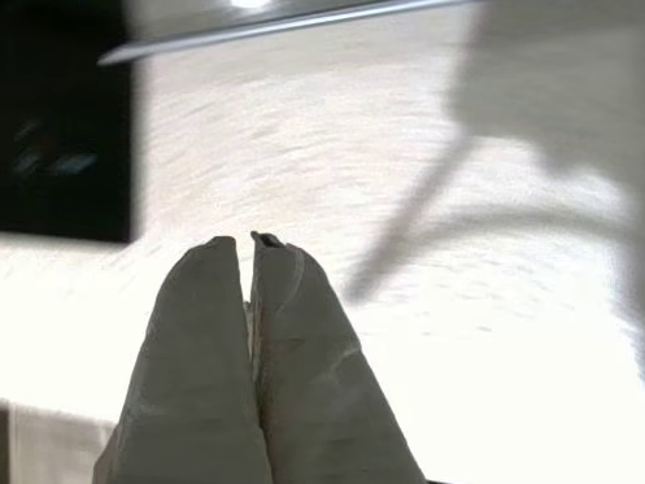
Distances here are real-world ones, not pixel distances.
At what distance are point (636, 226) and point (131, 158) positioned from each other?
0.229m

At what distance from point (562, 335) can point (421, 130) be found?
4.10 inches

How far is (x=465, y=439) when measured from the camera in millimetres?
377

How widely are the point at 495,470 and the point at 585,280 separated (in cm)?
8.9

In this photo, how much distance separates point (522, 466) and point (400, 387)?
6.0cm

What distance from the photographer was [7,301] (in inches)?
17.76

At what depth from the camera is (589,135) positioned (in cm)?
35.8

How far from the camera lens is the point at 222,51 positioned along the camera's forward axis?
40.3 centimetres

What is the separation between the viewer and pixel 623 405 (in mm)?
357

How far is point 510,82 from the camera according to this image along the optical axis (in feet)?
1.205

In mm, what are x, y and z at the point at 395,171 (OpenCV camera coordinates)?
(30, -30, 382)

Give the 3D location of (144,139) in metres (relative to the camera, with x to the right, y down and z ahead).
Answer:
(-0.090, -0.051, 0.414)

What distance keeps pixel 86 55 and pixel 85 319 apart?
0.137 m

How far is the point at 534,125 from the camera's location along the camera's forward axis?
36.4 centimetres

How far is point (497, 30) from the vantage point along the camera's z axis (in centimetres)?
36.9

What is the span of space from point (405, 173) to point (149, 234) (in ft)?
0.425

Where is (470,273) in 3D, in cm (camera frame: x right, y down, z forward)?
(6.1, 1.4, 37.4)

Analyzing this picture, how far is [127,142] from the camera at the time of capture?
16.43 inches
